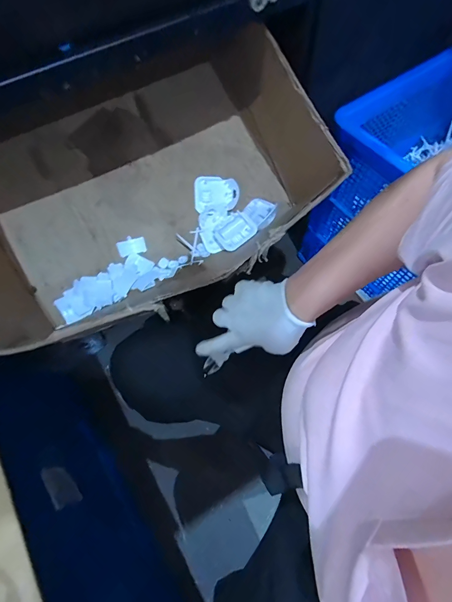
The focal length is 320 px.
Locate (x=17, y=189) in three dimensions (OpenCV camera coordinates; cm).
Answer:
(-44.7, -23.8, 68.1)

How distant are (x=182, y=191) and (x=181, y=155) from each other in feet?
0.269

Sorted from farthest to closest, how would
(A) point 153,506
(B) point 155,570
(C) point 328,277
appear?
1. (A) point 153,506
2. (B) point 155,570
3. (C) point 328,277

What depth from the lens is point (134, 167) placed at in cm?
74.3

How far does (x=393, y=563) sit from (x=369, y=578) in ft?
0.086

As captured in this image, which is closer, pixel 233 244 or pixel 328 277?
pixel 328 277

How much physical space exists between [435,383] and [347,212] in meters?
0.663

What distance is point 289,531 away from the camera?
0.418m

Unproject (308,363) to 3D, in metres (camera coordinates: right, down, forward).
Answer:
(0.108, 0.082, 0.416)

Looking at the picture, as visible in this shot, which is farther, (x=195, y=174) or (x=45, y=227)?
(x=195, y=174)

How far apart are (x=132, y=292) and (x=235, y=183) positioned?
36.0 cm

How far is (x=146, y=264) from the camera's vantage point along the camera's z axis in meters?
0.763

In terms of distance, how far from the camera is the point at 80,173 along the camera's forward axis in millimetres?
719

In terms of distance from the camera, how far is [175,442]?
867mm

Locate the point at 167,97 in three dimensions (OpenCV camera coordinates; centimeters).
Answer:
(-13.6, -47.3, 73.9)

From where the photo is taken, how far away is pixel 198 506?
31.50 inches

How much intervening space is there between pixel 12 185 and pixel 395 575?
0.840 m

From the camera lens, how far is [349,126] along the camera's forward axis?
60.2 centimetres

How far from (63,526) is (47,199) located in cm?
64.8

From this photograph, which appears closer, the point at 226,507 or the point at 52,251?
the point at 52,251

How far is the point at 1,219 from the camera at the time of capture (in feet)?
2.190

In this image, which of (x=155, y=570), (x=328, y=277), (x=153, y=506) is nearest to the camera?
(x=328, y=277)

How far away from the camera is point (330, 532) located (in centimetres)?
25.7
